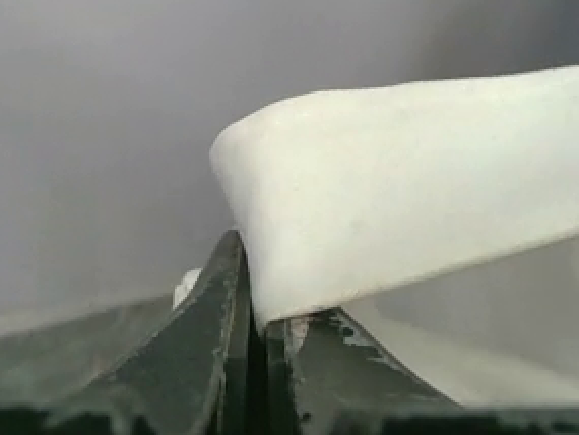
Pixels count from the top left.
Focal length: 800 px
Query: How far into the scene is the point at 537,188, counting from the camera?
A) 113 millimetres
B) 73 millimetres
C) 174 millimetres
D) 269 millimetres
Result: A
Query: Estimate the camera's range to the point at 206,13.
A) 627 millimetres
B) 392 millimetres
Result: A
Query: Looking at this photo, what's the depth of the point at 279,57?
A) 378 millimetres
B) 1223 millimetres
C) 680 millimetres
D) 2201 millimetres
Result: C
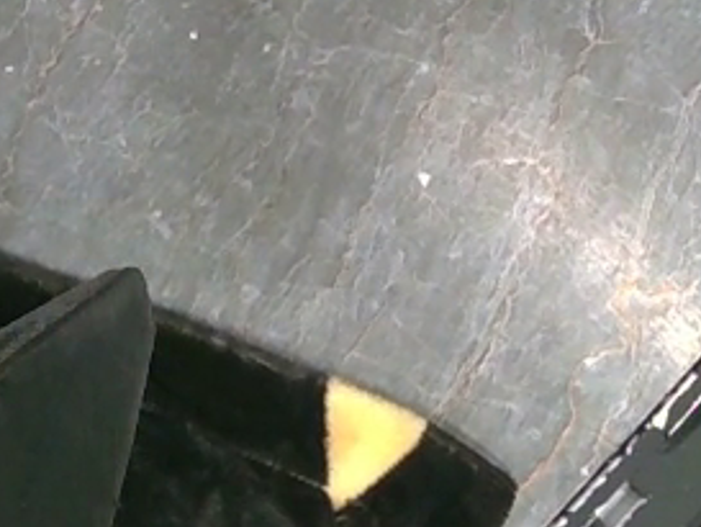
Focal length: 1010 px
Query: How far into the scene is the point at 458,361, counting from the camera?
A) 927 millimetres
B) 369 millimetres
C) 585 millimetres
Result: B
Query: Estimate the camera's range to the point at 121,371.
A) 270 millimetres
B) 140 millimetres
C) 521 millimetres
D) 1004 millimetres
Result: B
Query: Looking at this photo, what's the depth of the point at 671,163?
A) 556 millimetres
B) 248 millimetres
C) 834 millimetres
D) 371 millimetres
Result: D
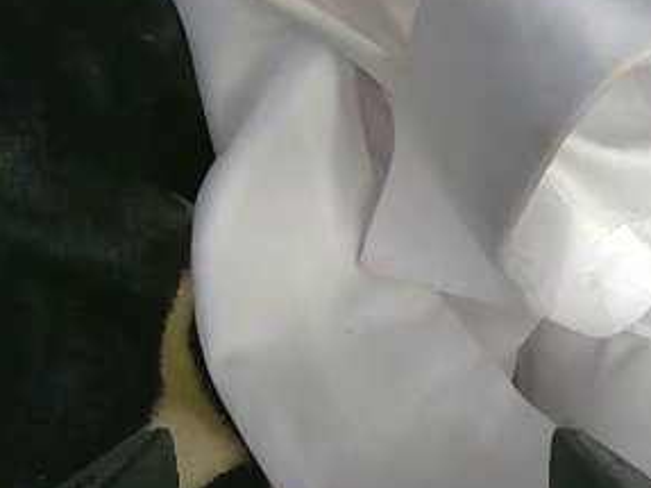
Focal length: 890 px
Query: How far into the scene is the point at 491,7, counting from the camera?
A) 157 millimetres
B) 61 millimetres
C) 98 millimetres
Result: A
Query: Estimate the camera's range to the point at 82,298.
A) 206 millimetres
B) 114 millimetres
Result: A
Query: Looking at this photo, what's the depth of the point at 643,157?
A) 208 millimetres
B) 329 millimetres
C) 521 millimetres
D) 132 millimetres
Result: A
